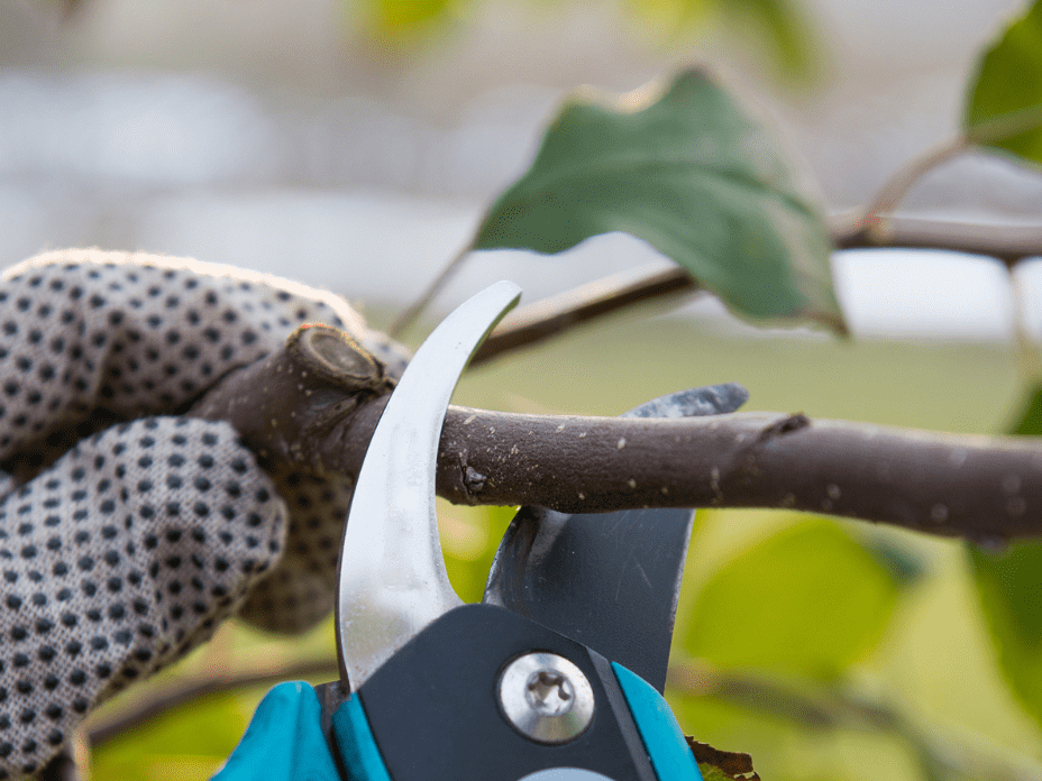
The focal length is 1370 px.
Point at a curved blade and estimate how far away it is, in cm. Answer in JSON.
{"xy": [405, 499], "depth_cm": 18.9}
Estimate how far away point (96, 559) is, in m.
0.216
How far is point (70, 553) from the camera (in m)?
0.216
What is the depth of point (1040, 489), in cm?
15.0
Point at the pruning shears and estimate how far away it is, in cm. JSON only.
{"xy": [451, 724], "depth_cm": 18.2}
